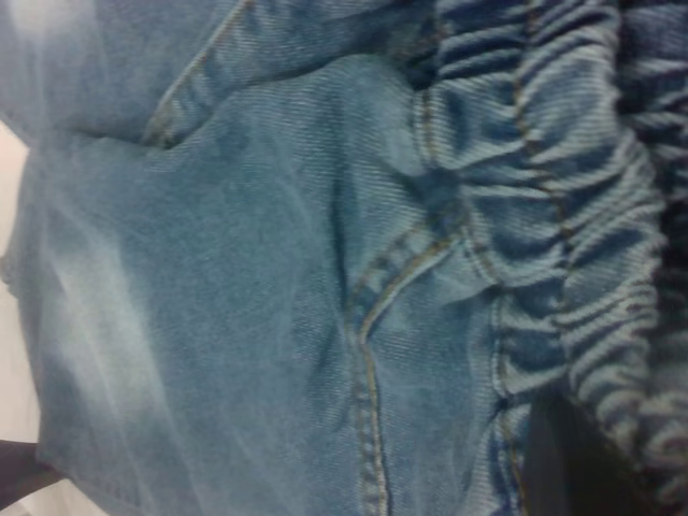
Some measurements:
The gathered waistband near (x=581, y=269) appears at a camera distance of 12.7 cm.
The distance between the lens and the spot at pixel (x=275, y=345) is 20.2 cm.
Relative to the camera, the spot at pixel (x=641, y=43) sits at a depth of 11.8 cm.
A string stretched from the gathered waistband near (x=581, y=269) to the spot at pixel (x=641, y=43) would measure 4.2 cm.
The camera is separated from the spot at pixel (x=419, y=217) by 15.1 cm.
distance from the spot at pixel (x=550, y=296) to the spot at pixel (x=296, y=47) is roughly 8.9 cm
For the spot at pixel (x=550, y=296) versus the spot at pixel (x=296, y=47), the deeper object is the spot at pixel (x=296, y=47).
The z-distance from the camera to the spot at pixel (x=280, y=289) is 19.8 cm.
